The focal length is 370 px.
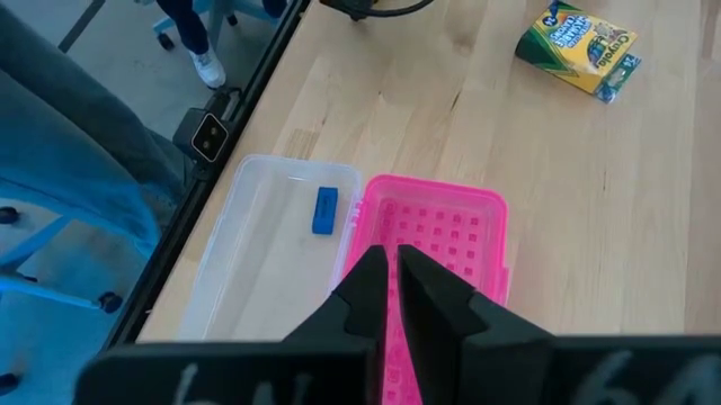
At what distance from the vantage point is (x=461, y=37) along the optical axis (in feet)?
1.48

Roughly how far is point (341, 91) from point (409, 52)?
3.91 inches

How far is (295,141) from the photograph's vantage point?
424mm

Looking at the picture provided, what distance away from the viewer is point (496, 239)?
1.140 feet

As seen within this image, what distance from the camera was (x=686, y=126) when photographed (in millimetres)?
371

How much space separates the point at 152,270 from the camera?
1.258 ft

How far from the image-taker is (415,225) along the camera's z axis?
0.37 m

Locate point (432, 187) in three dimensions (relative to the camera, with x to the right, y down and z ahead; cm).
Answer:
(7.6, -1.4, 37.5)

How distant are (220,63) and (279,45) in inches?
43.15

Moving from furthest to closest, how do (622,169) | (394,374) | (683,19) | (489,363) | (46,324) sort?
(46,324)
(683,19)
(622,169)
(394,374)
(489,363)

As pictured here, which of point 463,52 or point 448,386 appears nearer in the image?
point 448,386

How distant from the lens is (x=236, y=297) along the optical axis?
1.194 feet

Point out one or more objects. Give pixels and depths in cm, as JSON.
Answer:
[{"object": "blue eraser", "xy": [325, 210], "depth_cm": 37.6}]

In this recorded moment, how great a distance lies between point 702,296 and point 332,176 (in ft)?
1.17

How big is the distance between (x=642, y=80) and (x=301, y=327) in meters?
0.49

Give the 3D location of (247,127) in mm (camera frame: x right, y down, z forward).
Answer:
(-134, -89, 440)

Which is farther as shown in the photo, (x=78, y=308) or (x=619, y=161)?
(x=78, y=308)

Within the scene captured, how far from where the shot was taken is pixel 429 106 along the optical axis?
1.373 ft
